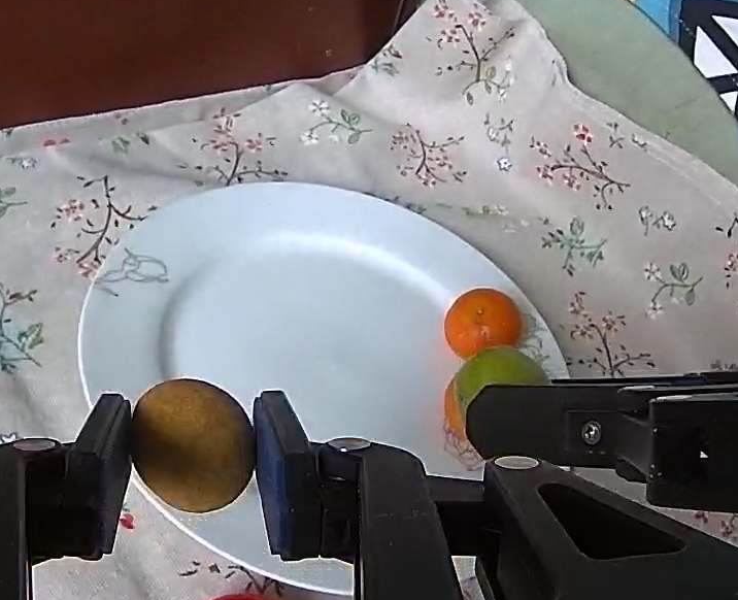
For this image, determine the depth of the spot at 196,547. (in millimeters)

244 millimeters

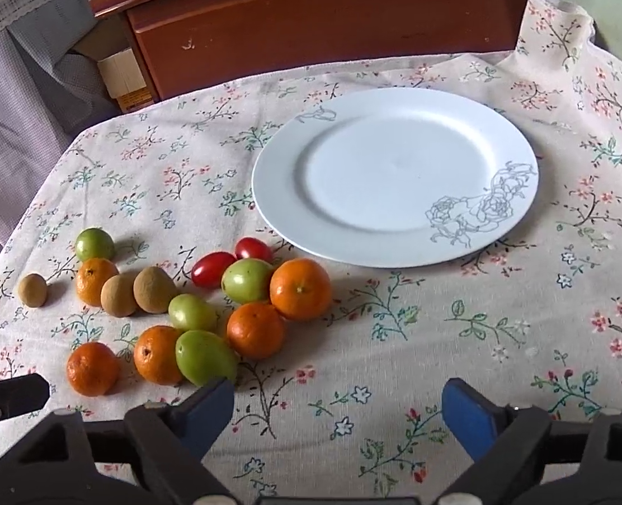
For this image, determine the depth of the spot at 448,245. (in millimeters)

227 millimeters

